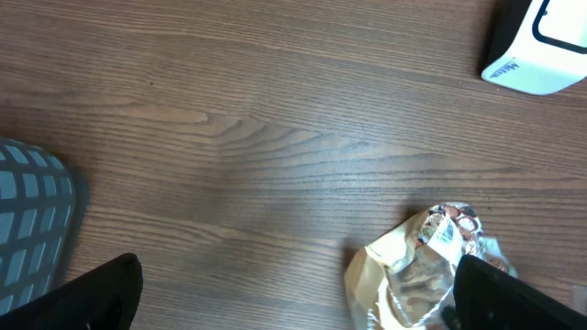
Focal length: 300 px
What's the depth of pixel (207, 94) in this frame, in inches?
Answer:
13.5
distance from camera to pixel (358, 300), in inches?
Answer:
12.7
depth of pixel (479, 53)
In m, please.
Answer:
0.361
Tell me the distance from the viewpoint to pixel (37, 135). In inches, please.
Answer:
13.1
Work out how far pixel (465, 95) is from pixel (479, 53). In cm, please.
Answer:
5.6
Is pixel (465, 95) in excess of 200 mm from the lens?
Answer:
yes
